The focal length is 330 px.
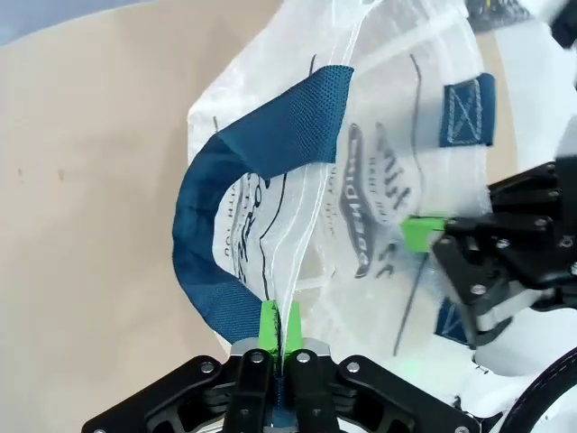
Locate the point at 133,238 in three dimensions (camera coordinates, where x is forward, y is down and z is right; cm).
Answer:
(35.1, 1.7, -17.1)

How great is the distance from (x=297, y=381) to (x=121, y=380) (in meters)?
0.380

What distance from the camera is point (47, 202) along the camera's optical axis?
30.4 cm

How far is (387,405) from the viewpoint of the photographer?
80mm

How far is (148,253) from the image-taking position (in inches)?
14.19

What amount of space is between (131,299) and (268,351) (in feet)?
1.018

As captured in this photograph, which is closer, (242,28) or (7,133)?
(7,133)

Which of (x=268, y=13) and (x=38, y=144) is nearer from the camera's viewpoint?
(x=38, y=144)

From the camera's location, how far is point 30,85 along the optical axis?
274mm

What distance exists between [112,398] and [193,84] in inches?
16.44

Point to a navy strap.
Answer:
(261, 170)

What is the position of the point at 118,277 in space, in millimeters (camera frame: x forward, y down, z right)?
(348, 63, -192)

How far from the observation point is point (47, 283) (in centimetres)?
31.1

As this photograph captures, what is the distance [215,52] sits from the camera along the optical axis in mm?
361

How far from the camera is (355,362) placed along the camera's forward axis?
9.9 cm

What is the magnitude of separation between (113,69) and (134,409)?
367 millimetres

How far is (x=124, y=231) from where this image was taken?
1.135 ft
